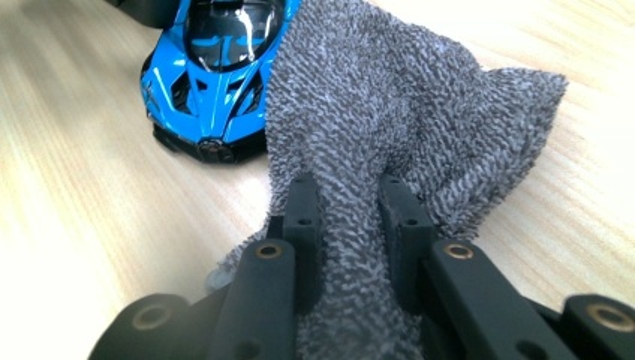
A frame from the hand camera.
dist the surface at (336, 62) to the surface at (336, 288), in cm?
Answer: 6.8 centimetres
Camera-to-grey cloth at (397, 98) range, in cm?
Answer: 10.0 centimetres
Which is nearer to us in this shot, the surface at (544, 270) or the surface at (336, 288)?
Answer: the surface at (336, 288)
